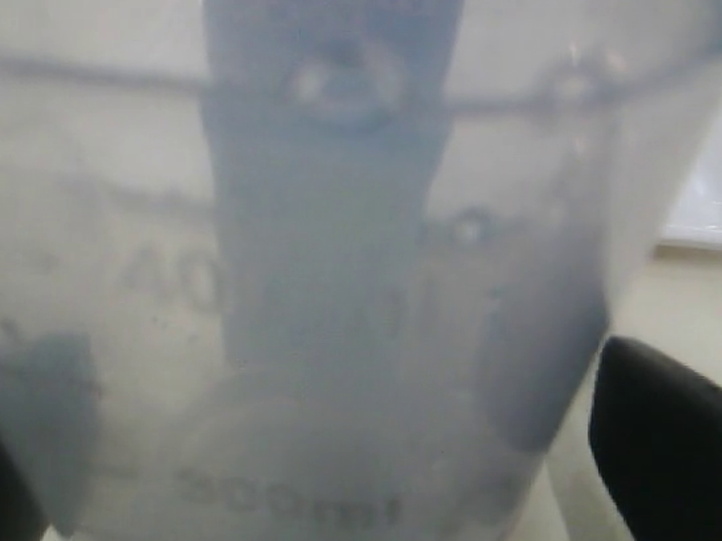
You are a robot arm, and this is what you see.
Prompt: Can you tell me whether pixel (714, 202) or pixel (132, 145) is closer to the camera?
Response: Pixel (714, 202)

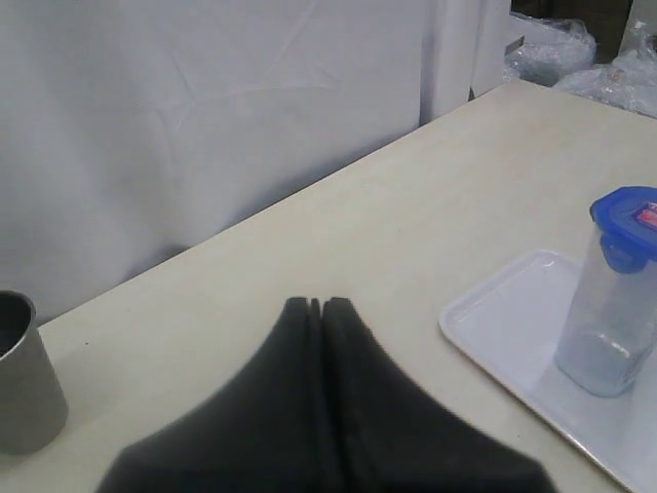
Prompt: Can you tell me whether the worktop near (411, 205) or pixel (409, 92) is closer to the camera?
Response: The worktop near (411, 205)

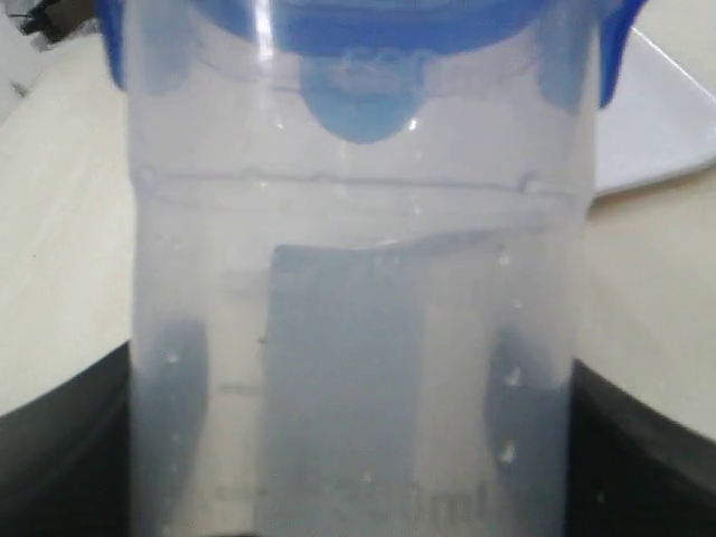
Prompt: Can you tell me whether pixel (676, 373) or pixel (35, 368) is closer to the camera?
Response: Pixel (676, 373)

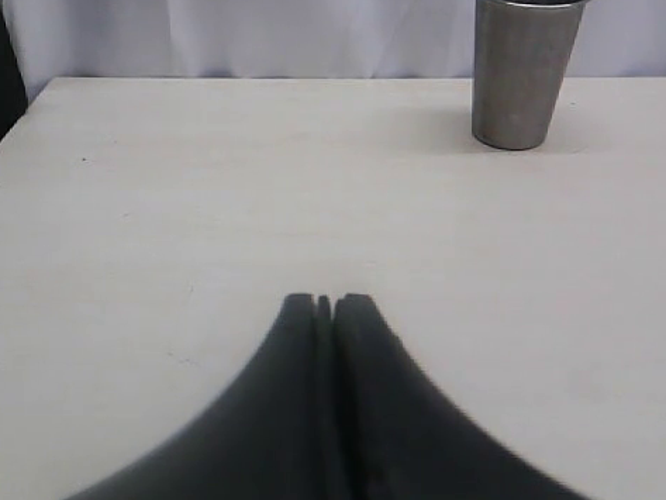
Prompt: Can you tell me whether pixel (62, 31) or the cup near (527, 61) is closer to the camera?
Response: The cup near (527, 61)

